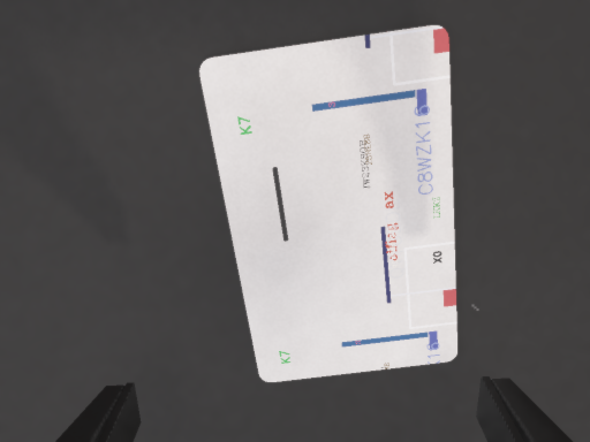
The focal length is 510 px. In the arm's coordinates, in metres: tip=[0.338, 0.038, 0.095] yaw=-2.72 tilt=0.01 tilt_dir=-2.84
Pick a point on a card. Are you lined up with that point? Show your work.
Card: at (340, 199)
Going straight down, the gripper lands at: (303, 307)
Error right in the picture: about 0.010 m
Error up in the picture: about 0.030 m
Picture right, in the arm's axes = (cos(yaw), sin(yaw)) = (cos(-2.72), sin(-2.72)) = (-0.912, -0.409)
Picture up, in the arm's axes = (-sin(yaw), cos(yaw)) = (0.409, -0.912)
Move = error right * picture right + error up * picture up = 0.010 * (-0.912, -0.409) + 0.030 * (0.409, -0.912) = (0.003, -0.031) m
Goal = tip + move = (0.338, 0.038) + (0.003, -0.031) = (0.341, 0.007) m
Length of the move = sqrt(0.003^2 + (-0.031)^2) = 0.031 m
Lined up (within 0.02 m)? 0.031 >= 0.02, so no
